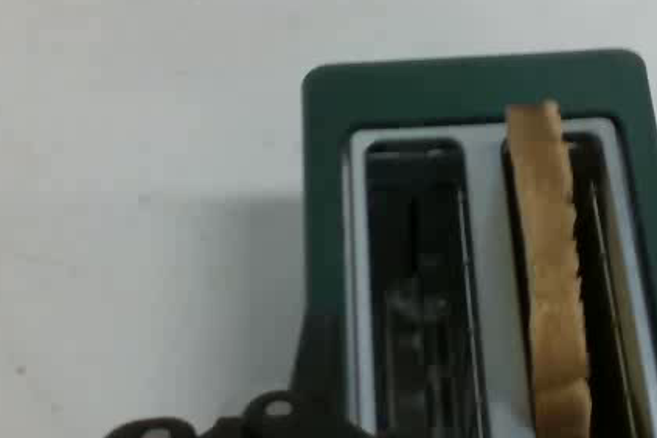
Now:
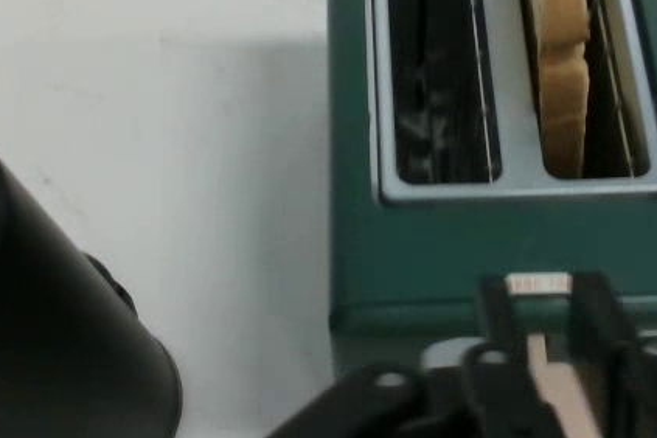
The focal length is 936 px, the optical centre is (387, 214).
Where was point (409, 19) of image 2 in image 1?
[398, 230]
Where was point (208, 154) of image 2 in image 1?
[190, 333]
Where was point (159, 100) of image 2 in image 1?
[137, 269]
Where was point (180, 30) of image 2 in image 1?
[161, 185]
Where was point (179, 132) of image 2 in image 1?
[158, 308]
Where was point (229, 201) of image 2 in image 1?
[210, 390]
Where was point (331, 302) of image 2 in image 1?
out of view
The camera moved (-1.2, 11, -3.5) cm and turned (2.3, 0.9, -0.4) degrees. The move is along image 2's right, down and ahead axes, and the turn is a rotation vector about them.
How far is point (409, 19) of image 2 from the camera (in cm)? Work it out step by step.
In image 1: (398, 230)
Lens distortion: small
Corrected for the turn = (398, 230) rotated by (-2.3, -0.9, 0.4) degrees = (383, 268)
Shift in y = 268 - 19 = 249 px
Pixels from centre = 268 - 214 = 54 px
Depth = (focal length × move down - pixels from centre × move ahead) / shift = (936 × 11 - 54 × (-3.5)) / 249 = (10296 - (-189)) / 249 = 10485 / 249 = 42.1 cm
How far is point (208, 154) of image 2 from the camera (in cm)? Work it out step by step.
In image 1: (190, 333)
Lens distortion: small
Corrected for the turn = (190, 333) rotated by (-2.3, -0.9, 0.4) degrees = (172, 370)
Shift in y = 370 - 154 = 216 px
Pixels from centre = 370 - 214 = 156 px
Depth = (focal length × move down - pixels from centre × move ahead) / shift = (936 × 11 - 156 × (-3.5)) / 216 = (10296 - (-546)) / 216 = 10842 / 216 = 50.2 cm
